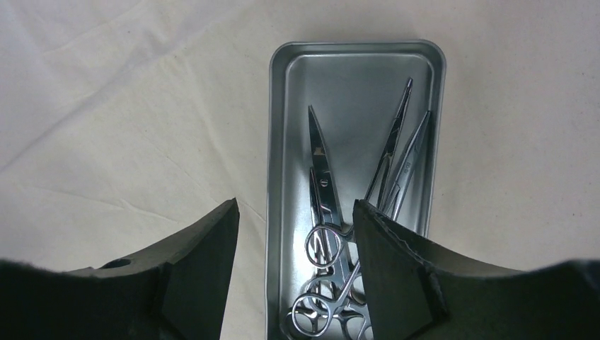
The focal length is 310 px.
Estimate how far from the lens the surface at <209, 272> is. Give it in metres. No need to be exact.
Approximately 0.10 metres.

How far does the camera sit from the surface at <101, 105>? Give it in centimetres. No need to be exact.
That's 23 centimetres.

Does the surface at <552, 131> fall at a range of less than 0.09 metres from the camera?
No.

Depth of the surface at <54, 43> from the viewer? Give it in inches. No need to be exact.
Somewhere near 9 inches.

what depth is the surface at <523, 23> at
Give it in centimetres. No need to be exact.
15 centimetres from the camera.

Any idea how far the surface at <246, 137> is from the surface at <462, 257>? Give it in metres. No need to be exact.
About 0.15 metres apart.

